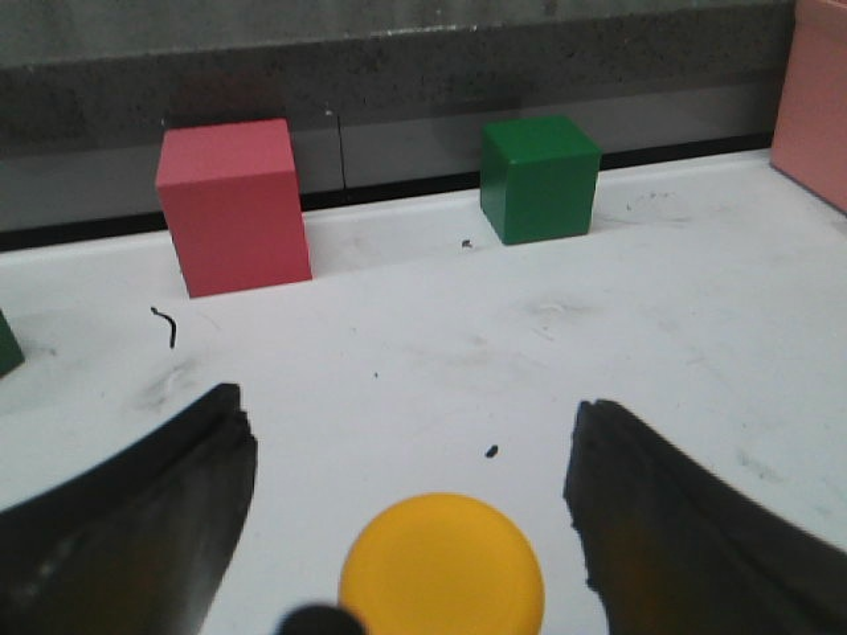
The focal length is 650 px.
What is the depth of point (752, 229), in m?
0.353
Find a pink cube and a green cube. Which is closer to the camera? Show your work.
Pink cube: at (228, 188), depth ≈ 28.5 cm
Green cube: at (539, 162), depth ≈ 32.0 cm
Compare the depths: 28.5 < 32.0
Closer to the camera: pink cube
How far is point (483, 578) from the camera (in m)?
0.118
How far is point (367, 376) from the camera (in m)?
0.268
